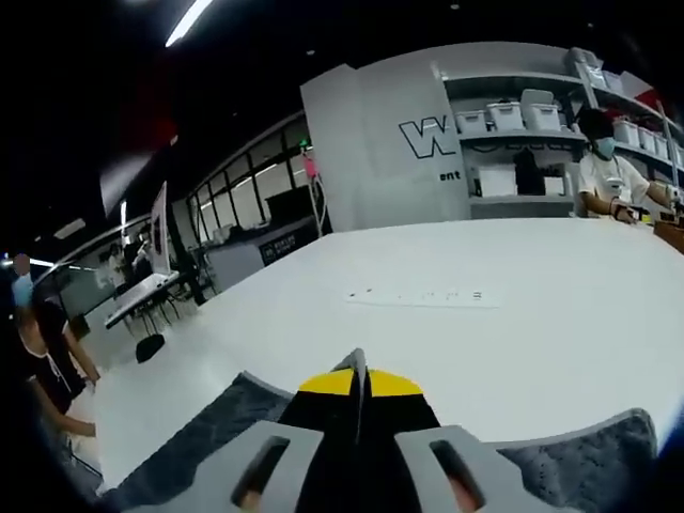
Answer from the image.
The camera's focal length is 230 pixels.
Out of point 440,207 and point 253,264, which is closer in?
1) point 253,264 2) point 440,207
2
So is point 498,207 further from the camera than 80 cm, would you say?
1) No 2) Yes
2
Estimate the distance between the camera and point 181,317.
1) 92.9 cm 2) 169.5 cm 3) 50.9 cm
3
What distance is there between point 355,291 and point 440,207?
1) 11.2 cm 2) 37.7 cm 3) 20.5 cm 4) 69.0 cm
4
From this vantage point, how far off is point 305,367?
1) 26.1 cm 2) 41.5 cm
1
Point 355,291 is how far from the camera?
1) 44.1 cm 2) 65.4 cm
1
